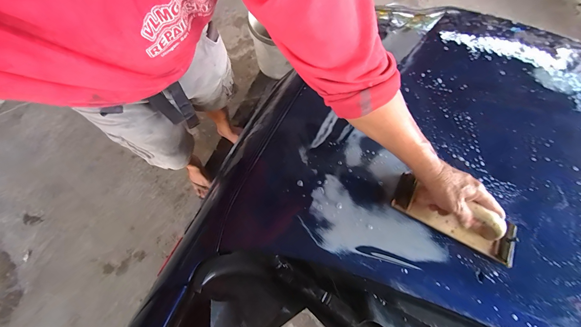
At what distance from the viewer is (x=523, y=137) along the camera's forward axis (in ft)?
2.049

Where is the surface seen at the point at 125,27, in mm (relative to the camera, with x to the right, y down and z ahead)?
(-135, -111, 213)

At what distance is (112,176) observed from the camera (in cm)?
190.0

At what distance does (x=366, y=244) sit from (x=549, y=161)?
499 mm

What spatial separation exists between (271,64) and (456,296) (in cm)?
127.7

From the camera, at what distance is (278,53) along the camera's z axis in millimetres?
1270

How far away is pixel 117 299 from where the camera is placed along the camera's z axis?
166.2cm

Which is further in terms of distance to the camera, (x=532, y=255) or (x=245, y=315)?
(x=532, y=255)

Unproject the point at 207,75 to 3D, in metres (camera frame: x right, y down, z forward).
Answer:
(-0.203, -0.214, 0.635)

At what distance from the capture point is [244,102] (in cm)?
153.6

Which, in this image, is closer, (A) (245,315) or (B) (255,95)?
(A) (245,315)

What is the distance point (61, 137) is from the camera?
2.038 meters

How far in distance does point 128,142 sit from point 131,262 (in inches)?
57.62

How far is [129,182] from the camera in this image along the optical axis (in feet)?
6.201

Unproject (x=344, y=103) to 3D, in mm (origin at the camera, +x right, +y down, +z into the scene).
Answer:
(75, -83, 362)

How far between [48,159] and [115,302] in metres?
1.213

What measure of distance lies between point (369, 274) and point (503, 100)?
0.588 metres

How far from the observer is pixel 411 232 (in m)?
0.504

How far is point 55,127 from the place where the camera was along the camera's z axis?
207.0 centimetres

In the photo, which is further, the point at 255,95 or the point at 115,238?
the point at 115,238

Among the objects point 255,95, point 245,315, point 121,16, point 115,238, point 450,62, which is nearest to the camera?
point 121,16

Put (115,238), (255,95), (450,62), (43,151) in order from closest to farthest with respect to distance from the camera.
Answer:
(450,62), (255,95), (115,238), (43,151)

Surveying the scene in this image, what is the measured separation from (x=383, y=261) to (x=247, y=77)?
209.1cm
